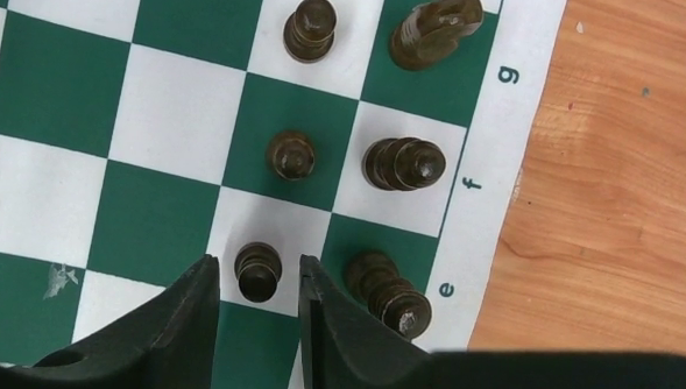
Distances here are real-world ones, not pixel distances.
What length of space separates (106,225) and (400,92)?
0.104m

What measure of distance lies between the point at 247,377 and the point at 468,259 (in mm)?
85

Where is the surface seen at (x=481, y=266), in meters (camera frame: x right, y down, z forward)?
(0.046, 0.024, 0.175)

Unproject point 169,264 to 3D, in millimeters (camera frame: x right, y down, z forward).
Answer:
(-57, 23, 157)

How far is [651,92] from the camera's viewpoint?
18.1cm

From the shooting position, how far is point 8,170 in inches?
5.74

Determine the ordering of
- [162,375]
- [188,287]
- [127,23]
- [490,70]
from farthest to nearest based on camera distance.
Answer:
[490,70]
[127,23]
[188,287]
[162,375]

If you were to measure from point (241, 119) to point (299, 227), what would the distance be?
4.0 cm

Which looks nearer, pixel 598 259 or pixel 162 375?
pixel 162 375

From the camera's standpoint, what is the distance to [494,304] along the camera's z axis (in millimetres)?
178

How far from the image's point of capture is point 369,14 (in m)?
0.161

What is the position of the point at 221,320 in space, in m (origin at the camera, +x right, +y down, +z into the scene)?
(-0.040, 0.042, 0.162)

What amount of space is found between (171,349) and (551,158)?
0.143 metres

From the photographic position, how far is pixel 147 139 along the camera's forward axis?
15.2cm

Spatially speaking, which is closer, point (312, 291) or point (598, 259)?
point (312, 291)

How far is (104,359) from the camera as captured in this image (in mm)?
69

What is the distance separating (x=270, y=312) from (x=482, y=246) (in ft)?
0.244

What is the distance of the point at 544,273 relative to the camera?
180mm

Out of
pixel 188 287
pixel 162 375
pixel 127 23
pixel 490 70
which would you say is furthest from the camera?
pixel 490 70

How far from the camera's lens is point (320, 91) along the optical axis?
161 millimetres

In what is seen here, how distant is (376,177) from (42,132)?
105 mm

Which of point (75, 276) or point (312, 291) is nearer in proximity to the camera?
point (312, 291)

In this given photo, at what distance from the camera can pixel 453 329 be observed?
0.575 ft
